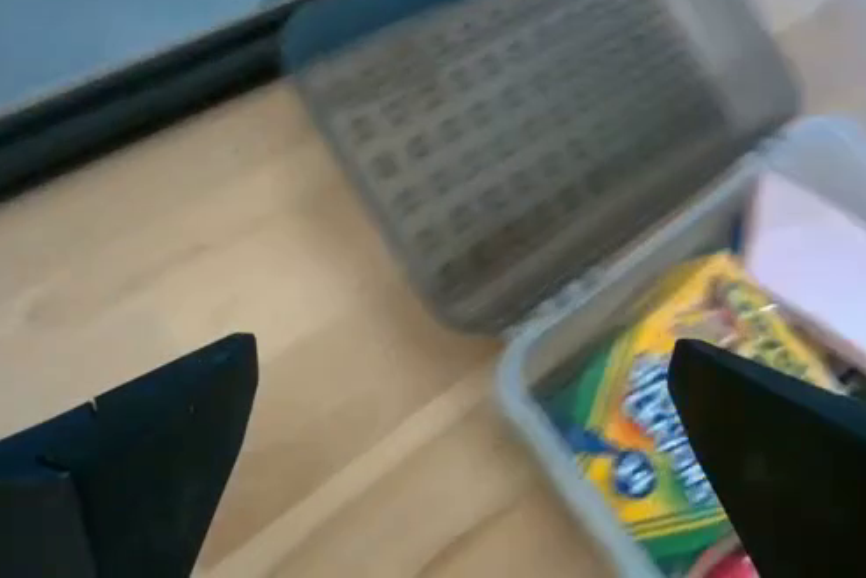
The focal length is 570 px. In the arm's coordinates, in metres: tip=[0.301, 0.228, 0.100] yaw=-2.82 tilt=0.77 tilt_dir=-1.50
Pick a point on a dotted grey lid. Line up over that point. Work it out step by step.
Dotted grey lid: pixel (534, 109)
Spot straight below the gripper: (373, 431)
Gap right in the picture ≈ 0.066 m
Gap up in the picture ≈ 0.138 m
Picture right, in the arm's axes = (cos(yaw), sin(yaw)) = (cos(-2.82), sin(-2.82)) = (-0.949, -0.316)
Picture up, in the arm's axes = (-sin(yaw), cos(yaw)) = (0.316, -0.949)
Move = gap right * picture right + gap up * picture up = 0.066 * (-0.949, -0.316) + 0.138 * (0.316, -0.949) = (-0.019, -0.152) m
New position = tip + move = (0.301, 0.228) + (-0.019, -0.152) = (0.282, 0.076) m
Length of the move = sqrt((-0.019)^2 + (-0.152)^2) = 0.153 m
Lined up already (within 0.02 m)? 0.153 >= 0.02, so no
